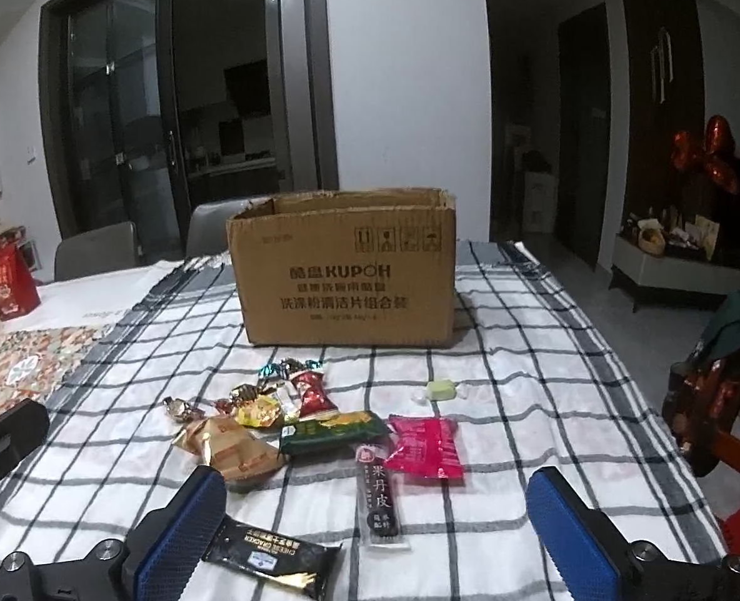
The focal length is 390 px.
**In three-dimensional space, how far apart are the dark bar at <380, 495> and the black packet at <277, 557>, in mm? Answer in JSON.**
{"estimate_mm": 80}

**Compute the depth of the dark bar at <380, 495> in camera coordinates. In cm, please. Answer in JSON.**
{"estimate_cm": 22.9}

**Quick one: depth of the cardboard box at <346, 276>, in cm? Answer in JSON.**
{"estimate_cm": 38.3}

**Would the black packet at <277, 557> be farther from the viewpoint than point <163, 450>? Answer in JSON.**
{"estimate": false}

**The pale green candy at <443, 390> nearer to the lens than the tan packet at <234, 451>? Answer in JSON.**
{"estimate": false}

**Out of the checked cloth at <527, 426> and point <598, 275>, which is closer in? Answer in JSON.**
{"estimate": "checked cloth at <527, 426>"}

